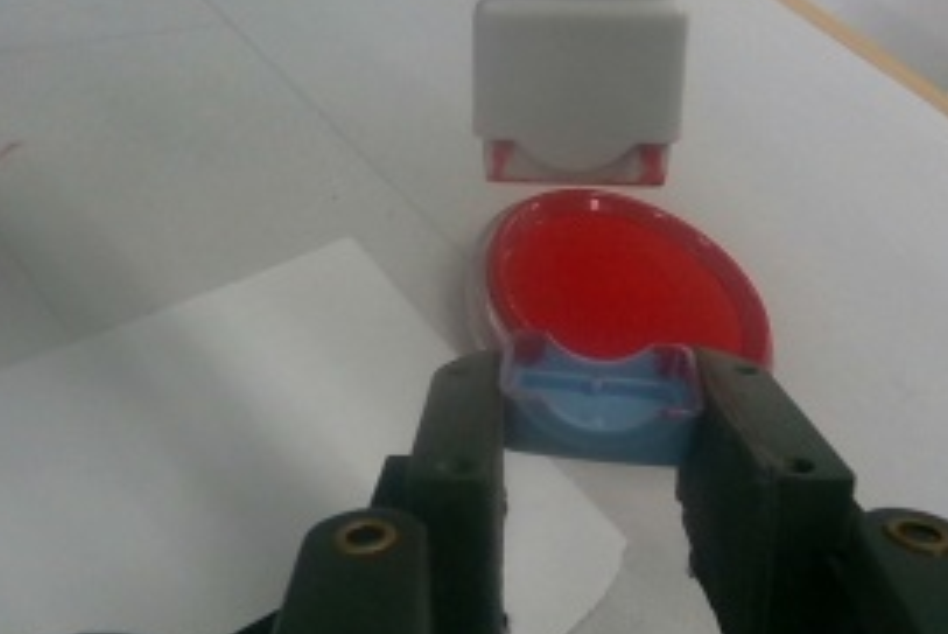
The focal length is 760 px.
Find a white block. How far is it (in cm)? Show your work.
Location: (582, 71)
Opposite edges: (474, 68), (683, 68)
Span in the image = 683 − 474 = 209 px
True span ≈ 2.3 cm
Depth = focal length × true span ÷ span in the image = 760 × 2.3 ÷ 209 = 8.4 cm
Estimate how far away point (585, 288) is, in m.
0.19
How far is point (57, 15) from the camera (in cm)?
21.0
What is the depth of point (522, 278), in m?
0.18
